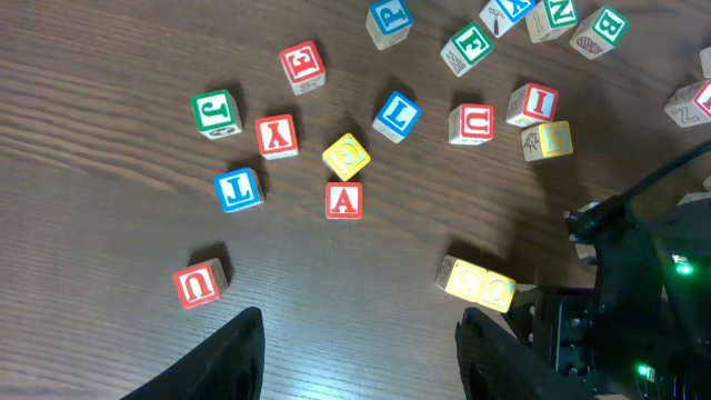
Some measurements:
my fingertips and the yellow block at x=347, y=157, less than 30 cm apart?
Yep
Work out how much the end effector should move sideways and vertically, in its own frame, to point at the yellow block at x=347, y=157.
Left 0.9 cm / down 2.9 cm
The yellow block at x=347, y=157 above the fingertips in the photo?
Yep
